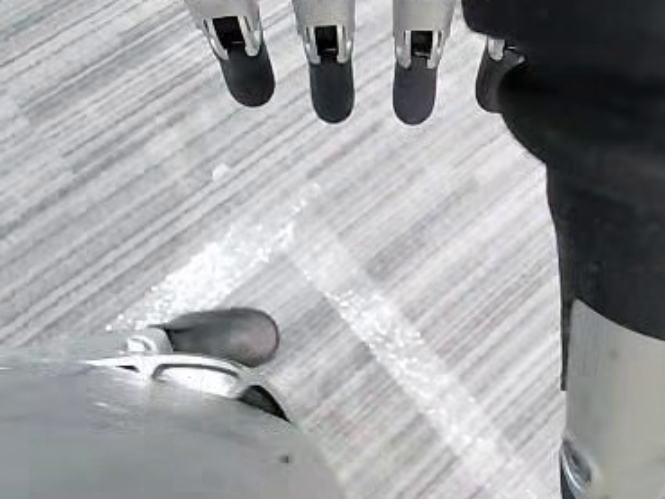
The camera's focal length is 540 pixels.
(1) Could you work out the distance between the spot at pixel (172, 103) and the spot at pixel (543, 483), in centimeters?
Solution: 56.1
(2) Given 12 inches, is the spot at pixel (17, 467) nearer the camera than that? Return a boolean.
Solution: true
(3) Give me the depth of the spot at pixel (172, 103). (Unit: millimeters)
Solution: 584
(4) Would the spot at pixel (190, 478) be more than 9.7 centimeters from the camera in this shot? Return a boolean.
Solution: true
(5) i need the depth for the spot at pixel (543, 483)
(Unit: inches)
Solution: 22.3
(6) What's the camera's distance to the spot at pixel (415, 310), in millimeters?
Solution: 579
